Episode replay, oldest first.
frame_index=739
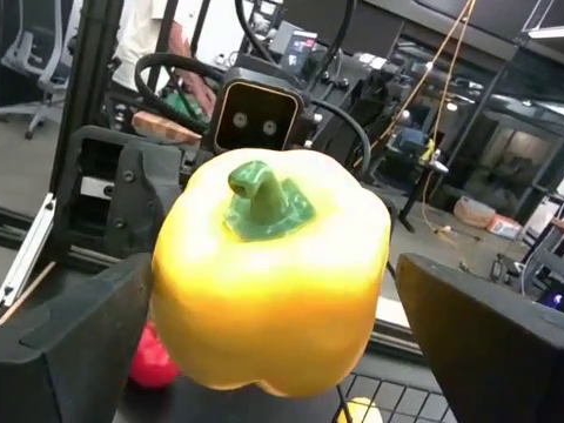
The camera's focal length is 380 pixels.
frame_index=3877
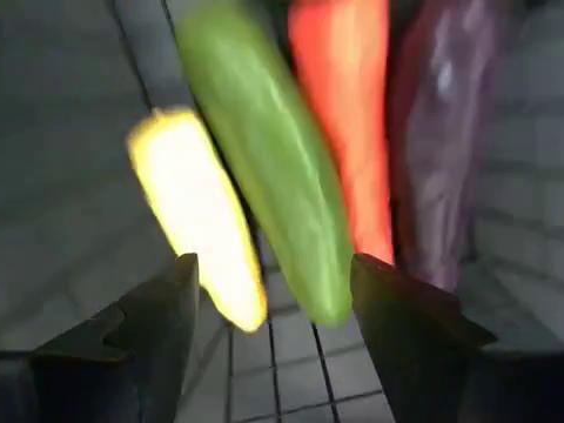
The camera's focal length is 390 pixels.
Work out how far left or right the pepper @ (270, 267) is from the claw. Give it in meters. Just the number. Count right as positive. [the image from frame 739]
-0.005
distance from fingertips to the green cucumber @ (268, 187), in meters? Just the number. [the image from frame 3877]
0.066
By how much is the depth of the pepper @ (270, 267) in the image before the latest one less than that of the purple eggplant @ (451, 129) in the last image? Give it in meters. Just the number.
0.068
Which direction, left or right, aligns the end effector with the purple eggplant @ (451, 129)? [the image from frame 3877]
right
